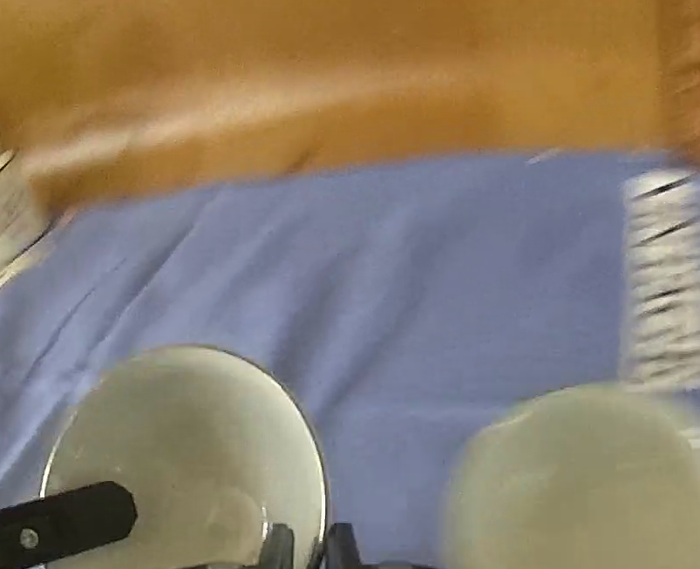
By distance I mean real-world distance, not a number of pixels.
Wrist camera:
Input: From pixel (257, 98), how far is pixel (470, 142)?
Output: 0.191m
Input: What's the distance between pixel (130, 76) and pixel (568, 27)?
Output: 0.395m
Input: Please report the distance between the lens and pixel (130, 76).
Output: 0.581m
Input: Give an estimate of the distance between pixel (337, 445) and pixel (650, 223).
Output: 0.210m
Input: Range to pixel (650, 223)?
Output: 0.334m
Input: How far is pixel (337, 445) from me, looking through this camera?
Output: 0.281m
